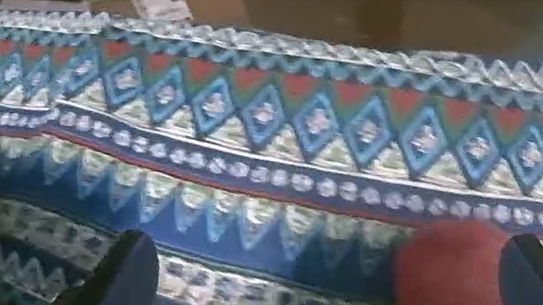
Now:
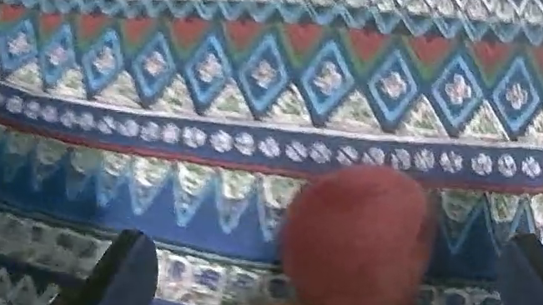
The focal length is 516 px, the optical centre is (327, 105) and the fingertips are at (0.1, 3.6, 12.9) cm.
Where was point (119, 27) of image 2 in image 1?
[229, 74]
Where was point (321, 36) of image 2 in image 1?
[420, 101]
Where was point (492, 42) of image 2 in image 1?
out of view
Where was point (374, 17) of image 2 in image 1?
[465, 87]
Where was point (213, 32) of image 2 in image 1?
[322, 90]
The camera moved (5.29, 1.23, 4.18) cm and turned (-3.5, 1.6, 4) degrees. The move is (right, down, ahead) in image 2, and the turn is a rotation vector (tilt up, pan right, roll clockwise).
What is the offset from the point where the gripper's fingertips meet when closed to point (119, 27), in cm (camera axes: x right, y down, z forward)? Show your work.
In image 1: (229, 74)
Lens distortion: too large to triangulate
Depth by eye: about 30.9 cm
Right of the camera: about -13.3 cm
Down from the camera: about -5.0 cm
Offset = (right, down, depth) - fingertips = (-13.3, -5.0, 30.9) - (0.1, 3.6, 12.9) = (-13.4, -8.6, 18.0) cm
If I closed now, would that point be between the fingertips? no
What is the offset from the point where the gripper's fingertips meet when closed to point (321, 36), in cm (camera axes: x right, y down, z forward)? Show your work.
In image 1: (420, 101)
Lens distortion: small
Corrected for the turn = (420, 101) rotated by (3.5, -1.6, -4) degrees = (404, 64)
Parallax in x = 404 - 321 = 83 px
Pixels from centre = 404 - 327 = 77 px
Depth = (focal length * move right - pixels from centre * move ahead) / parallax = (516 * 5.29 - 77 * 4.18) / 83 = (2729.64 - 321.86) / 83 = 2407.78 / 83 = 29.0 cm
Right of the camera = (x - centre x) * depth / focal length = (321 - 327) * 29.0 / 516 = -0.3 cm
Down from the camera = (y - centre y) * depth / focal length = (36 - 105) * 29.0 / 516 = -3.9 cm
Offset = (right, down, depth) - fingertips = (-0.3, -3.9, 29.0) - (0.1, 3.6, 12.9) = (-0.4, -7.5, 16.1) cm
If I closed now, would that point be between the fingertips? no
